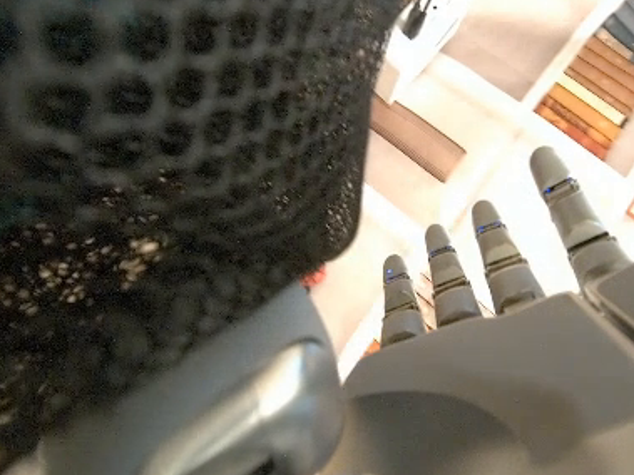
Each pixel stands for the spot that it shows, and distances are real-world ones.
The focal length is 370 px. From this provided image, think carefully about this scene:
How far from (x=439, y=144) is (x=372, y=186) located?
9.5 centimetres

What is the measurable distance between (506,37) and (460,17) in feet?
0.215

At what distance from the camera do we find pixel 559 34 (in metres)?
0.448

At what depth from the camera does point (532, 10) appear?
45.3 cm

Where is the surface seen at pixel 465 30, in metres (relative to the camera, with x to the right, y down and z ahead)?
(0.200, -0.254, 0.464)

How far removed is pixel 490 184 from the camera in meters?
0.412

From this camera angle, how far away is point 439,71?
17.75 inches

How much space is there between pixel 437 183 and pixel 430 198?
19 mm

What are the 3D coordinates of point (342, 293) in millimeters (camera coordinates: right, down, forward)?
(30, 54, 397)

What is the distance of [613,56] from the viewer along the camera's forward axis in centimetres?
43.7

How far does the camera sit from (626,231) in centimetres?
39.3

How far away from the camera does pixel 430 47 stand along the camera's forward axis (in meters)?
0.417

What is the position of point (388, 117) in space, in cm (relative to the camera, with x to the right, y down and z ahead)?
(8.8, -13.2, 43.4)

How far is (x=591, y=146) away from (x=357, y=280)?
334 mm

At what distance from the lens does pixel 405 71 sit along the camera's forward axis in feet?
1.316

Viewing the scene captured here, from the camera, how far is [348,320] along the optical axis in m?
0.392

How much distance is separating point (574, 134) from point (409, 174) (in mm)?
222
